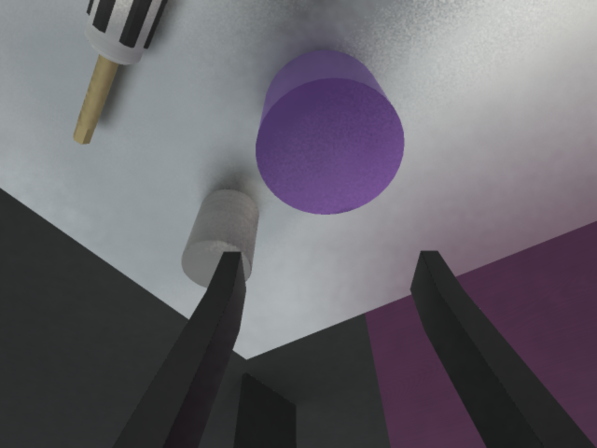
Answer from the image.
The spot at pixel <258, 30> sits 6 in from the camera.
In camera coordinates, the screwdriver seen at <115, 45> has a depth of 5 in.
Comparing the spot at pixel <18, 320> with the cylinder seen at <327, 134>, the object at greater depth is the spot at pixel <18, 320>.
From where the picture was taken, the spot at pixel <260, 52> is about 6 in away.
